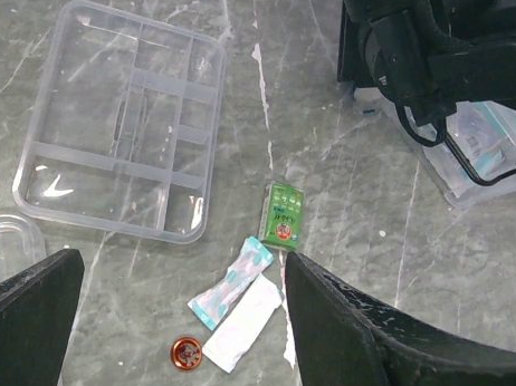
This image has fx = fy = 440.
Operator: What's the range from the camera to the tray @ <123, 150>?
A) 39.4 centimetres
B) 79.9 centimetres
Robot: A
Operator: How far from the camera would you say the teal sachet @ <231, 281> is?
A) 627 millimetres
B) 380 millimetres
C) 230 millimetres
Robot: B
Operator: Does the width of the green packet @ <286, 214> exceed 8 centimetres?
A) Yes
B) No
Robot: B
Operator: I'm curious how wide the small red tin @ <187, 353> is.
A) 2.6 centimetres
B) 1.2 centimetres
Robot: A
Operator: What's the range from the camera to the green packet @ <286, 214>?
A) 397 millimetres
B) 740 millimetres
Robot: A
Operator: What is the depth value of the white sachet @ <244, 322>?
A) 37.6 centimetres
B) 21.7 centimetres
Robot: A
